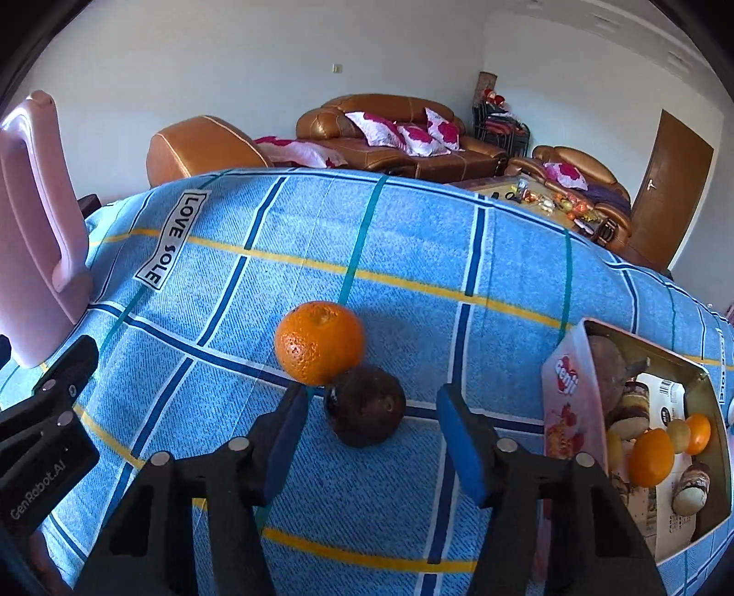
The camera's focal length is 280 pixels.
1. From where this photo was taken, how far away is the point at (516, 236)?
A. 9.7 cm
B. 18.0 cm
B. 18.0 cm
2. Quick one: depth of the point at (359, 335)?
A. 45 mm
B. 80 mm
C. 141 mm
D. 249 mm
C. 141 mm
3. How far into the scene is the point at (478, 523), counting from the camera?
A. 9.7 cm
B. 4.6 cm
A. 9.7 cm
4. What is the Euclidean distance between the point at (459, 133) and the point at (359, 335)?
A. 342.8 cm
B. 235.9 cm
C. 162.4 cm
A. 342.8 cm
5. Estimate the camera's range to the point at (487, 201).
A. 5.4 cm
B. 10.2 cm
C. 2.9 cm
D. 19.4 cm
D. 19.4 cm
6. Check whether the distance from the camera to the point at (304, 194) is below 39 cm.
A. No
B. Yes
B. Yes
